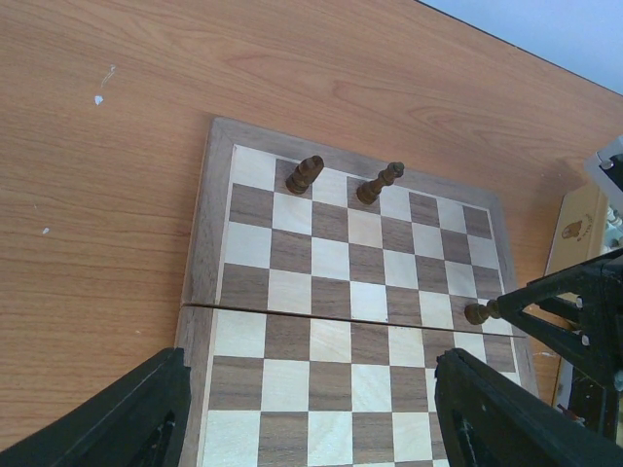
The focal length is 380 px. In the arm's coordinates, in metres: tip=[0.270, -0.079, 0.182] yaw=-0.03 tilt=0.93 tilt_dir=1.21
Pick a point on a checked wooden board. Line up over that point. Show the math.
Checked wooden board: at (325, 299)
Going straight down, the gripper lands at: (212, 391)
Offset right in the picture ≈ 0.072 m
Offset up in the picture ≈ 0.062 m
Picture right, in the arm's axes = (cos(yaw), sin(yaw)) = (cos(-0.03), sin(-0.03)) = (1.000, -0.030)
Picture up, in the arm's axes = (-sin(yaw), cos(yaw)) = (0.030, 1.000)
Move = offset right × picture right + offset up × picture up = 0.072 × (1.000, -0.030) + 0.062 × (0.030, 1.000) = (0.074, 0.060) m
Goal = tip + move = (0.270, -0.079) + (0.074, 0.060) = (0.344, -0.019) m
Distance to move = √(0.074² + 0.060²) = 0.095 m
Already lined up (within 0.02 m)? 0.095 ≥ 0.02, so no
